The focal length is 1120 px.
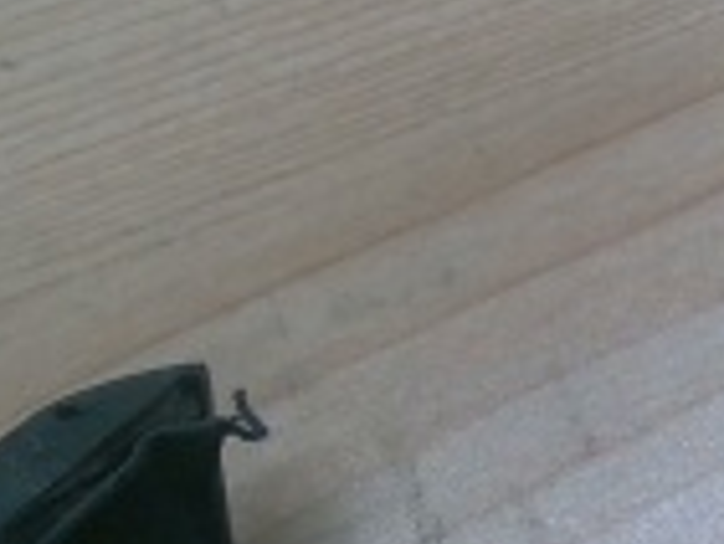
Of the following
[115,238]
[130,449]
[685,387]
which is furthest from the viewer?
[115,238]

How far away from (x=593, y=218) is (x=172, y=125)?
0.157 feet

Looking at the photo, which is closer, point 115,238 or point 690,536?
point 690,536

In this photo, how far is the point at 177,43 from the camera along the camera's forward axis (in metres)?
0.138

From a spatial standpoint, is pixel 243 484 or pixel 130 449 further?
pixel 243 484

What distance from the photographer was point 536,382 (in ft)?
0.351

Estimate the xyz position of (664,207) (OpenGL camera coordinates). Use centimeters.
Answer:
(3.1, 0.7, -11.3)

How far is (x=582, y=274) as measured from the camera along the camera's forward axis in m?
0.111

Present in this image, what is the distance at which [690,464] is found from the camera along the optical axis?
0.325 feet

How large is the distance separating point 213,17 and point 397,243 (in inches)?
1.53

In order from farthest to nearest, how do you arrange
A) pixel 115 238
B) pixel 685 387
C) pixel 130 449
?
pixel 115 238, pixel 685 387, pixel 130 449

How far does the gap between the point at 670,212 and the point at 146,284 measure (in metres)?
0.054

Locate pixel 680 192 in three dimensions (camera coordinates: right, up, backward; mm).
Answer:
(33, 9, -113)

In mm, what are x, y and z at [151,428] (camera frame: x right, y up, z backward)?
(-14, -11, -82)

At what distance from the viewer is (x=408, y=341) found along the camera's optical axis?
0.369ft

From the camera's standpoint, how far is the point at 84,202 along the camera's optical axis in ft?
0.426

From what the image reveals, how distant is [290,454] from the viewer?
0.110 m

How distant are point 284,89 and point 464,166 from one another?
0.023 m

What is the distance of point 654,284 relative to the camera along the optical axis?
0.357 feet

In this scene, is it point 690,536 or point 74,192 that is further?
point 74,192

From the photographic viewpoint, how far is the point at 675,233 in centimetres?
11.1
